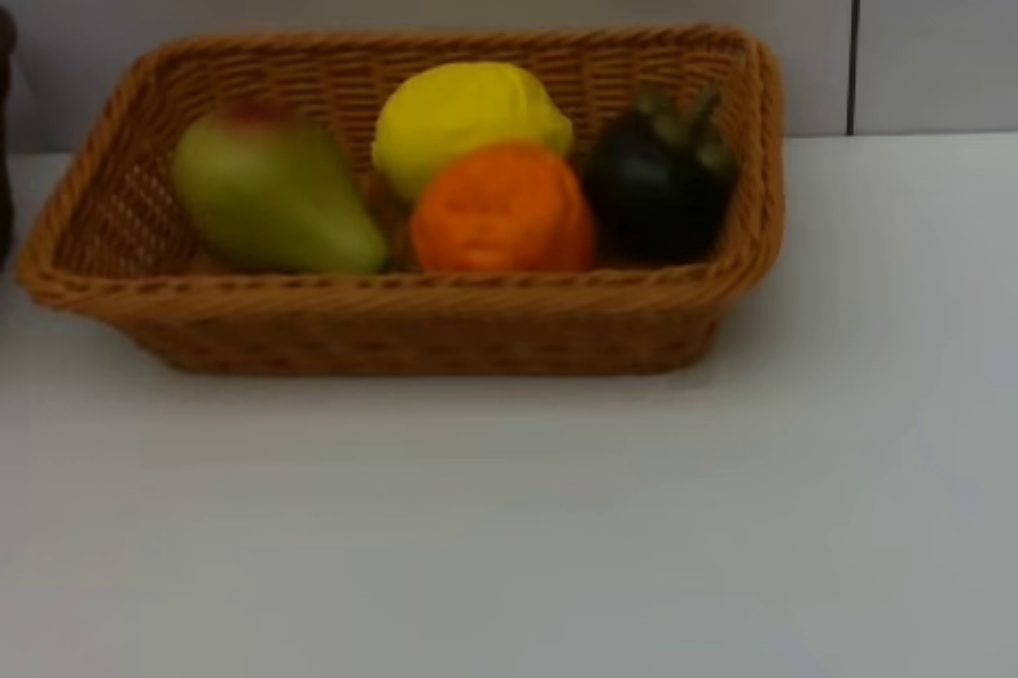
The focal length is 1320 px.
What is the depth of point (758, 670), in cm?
44.3
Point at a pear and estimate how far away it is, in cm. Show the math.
Position in the image: (259, 176)
Edges: (201, 236), (350, 165)
Apparent span = √((350 - 201)² + (236 - 165)²) = 165 px
True span ≈ 6.9 cm
Distance = focal length × true span / apparent span = 1320 × 6.9 / 165 = 55.2 cm
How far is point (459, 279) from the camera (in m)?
0.50
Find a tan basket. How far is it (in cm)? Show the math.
Position in the image: (115, 257)
Edges: (43, 212), (782, 198)
Apparent span = √((782 - 43)² + (212 - 198)²) = 739 px
True span ≈ 29.2 cm
Distance = focal length × true span / apparent span = 1320 × 29.2 / 739 = 52.2 cm
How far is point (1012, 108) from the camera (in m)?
0.65
